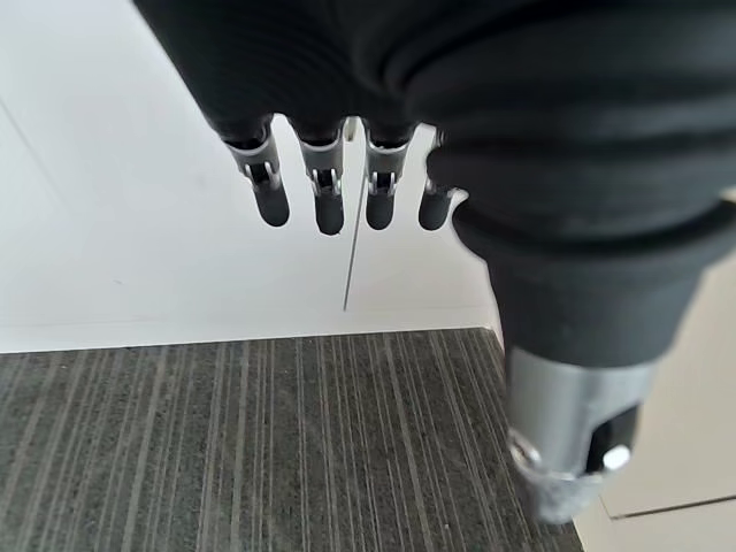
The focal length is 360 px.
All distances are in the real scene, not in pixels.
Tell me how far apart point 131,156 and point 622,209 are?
546 millimetres

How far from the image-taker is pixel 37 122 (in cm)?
39.6

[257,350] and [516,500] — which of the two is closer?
[516,500]

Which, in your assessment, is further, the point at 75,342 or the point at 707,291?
the point at 75,342

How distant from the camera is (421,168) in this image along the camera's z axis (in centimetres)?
50.2

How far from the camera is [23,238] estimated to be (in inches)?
20.37

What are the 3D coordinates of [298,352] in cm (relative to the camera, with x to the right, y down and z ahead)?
(-17.2, 12.3, 80.4)

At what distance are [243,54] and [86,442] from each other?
31.90 inches

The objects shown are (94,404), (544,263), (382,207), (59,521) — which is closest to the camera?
(544,263)

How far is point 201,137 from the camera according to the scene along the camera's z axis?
0.43 meters

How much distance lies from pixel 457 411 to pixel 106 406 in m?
0.69

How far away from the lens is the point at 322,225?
17.2 centimetres

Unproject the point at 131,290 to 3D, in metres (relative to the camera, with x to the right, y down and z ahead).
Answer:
(-0.429, -0.013, 0.634)

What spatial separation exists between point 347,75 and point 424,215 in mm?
82

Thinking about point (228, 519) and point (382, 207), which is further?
point (228, 519)

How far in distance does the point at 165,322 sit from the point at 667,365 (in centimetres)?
84.7

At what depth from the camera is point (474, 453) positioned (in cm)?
71.6

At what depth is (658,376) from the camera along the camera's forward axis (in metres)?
0.48

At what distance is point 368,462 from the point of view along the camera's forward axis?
681 mm

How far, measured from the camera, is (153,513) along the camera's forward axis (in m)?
0.59

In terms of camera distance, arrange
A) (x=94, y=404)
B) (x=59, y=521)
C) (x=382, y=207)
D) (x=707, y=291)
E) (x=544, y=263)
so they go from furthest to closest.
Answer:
(x=94, y=404)
(x=59, y=521)
(x=707, y=291)
(x=382, y=207)
(x=544, y=263)

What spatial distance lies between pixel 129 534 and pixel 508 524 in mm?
635

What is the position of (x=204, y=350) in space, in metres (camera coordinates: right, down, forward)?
(-0.368, 0.113, 0.775)
